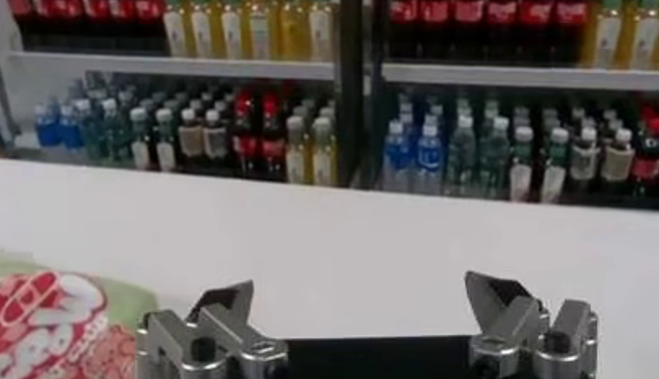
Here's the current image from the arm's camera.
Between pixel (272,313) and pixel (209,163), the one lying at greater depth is pixel (209,163).
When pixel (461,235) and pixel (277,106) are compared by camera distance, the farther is pixel (277,106).
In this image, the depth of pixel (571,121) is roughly 1.28 m.
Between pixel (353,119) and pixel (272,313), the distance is 0.85 m.
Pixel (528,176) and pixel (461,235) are 0.85 m apart.
